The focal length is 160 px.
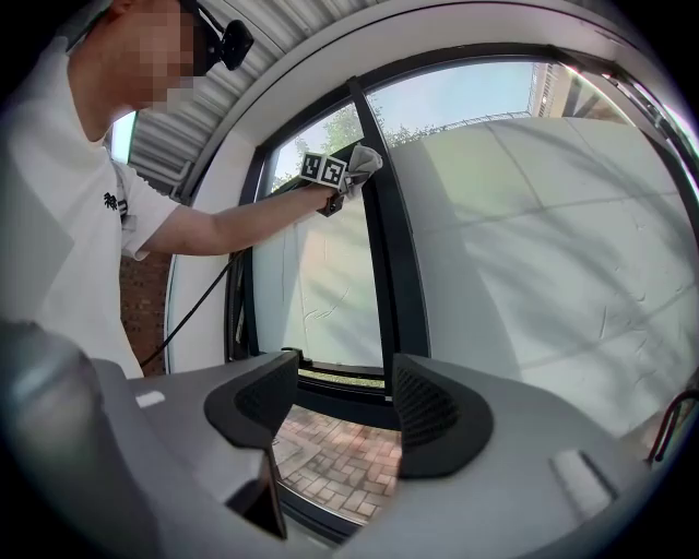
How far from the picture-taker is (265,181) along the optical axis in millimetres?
1048

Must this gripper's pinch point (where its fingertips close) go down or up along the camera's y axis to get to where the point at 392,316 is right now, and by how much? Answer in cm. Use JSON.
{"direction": "down", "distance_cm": 3.3}

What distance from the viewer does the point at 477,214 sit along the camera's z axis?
1.212 ft

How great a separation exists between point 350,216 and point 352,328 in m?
0.393

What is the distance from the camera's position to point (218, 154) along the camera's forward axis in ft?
2.682

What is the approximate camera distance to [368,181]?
0.438 meters

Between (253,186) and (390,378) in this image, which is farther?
(253,186)

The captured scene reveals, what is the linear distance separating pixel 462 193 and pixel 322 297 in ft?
1.884

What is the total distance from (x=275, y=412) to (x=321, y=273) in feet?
1.860

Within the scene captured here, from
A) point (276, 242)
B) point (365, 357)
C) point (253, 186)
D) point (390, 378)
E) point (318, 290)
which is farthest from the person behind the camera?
point (253, 186)

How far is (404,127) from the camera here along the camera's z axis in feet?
1.668

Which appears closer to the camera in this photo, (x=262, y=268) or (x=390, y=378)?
(x=390, y=378)

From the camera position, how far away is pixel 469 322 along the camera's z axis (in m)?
0.351

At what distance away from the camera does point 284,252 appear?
740mm

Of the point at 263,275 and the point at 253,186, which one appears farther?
the point at 253,186

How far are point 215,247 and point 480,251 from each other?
0.634 meters

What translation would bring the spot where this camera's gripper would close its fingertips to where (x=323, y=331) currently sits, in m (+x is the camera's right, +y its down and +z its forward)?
(-0.082, 0.152, 0.489)

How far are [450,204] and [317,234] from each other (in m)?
0.484

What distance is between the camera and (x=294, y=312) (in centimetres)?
67.7

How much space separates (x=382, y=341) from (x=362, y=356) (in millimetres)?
208

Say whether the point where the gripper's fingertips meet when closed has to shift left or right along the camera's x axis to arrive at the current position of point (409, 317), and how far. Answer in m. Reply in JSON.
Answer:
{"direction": "right", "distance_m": 0.134}

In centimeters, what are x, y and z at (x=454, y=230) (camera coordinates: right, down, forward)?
(29.1, -12.3, 39.6)

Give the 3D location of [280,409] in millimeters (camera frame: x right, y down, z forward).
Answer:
(-36, 71, 70)

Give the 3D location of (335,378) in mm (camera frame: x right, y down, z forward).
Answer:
(-39, 341, 501)

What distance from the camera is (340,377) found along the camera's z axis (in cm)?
49.5

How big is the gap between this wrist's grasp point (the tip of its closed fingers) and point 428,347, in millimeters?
272

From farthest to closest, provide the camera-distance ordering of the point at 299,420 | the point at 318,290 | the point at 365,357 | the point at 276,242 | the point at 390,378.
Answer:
the point at 299,420 > the point at 276,242 > the point at 318,290 > the point at 365,357 > the point at 390,378
